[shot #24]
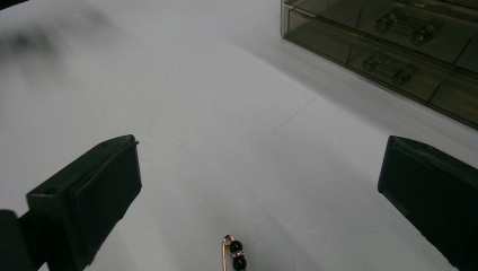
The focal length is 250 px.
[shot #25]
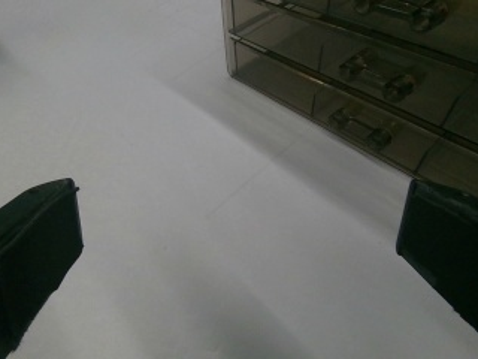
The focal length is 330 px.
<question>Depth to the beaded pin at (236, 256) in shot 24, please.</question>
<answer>13.4 centimetres</answer>
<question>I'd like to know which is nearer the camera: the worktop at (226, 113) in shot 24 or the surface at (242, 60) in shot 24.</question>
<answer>the worktop at (226, 113) in shot 24</answer>
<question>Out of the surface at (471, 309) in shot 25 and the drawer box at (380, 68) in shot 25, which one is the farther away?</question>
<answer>the drawer box at (380, 68) in shot 25</answer>
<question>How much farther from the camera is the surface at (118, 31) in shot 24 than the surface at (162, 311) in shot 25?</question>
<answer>17.0 centimetres</answer>
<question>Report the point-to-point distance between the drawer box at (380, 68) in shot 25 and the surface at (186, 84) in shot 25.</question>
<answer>15.0 centimetres</answer>
